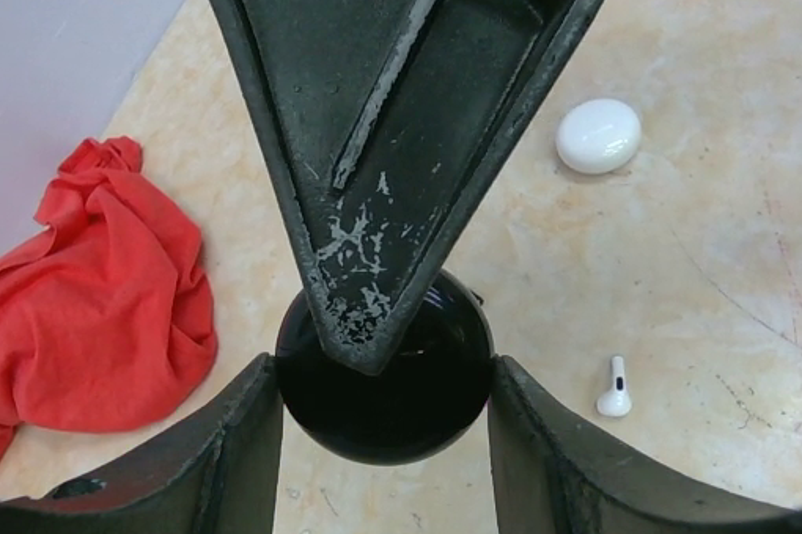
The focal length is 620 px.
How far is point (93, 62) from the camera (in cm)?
61.5
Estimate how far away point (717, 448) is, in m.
0.285
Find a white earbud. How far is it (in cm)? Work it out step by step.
Pixel: (614, 402)
Endpoints: (614, 357), (614, 416)
Span in the image = 416 - 357 = 59 px
True span: about 3.1 cm
Depth = focal length * true span / span in the image = 620 * 3.1 / 59 = 32.6 cm
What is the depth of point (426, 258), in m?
0.110
